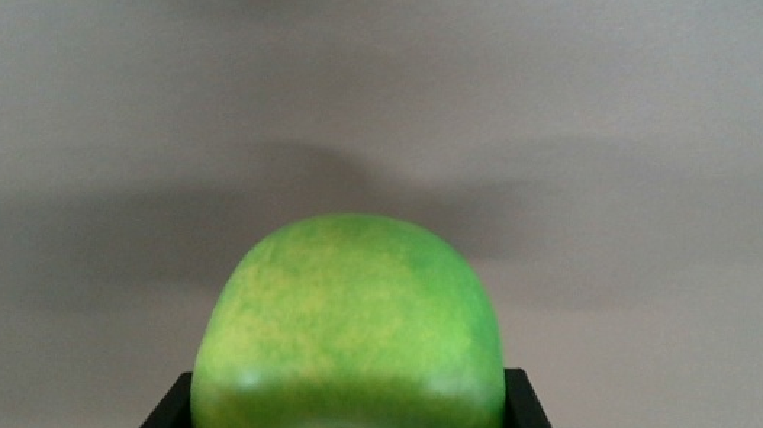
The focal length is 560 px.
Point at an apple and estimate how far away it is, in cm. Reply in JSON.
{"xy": [347, 386], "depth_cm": 11.6}
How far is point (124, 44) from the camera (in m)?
0.205
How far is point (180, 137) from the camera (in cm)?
22.0
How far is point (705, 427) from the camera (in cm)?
27.8
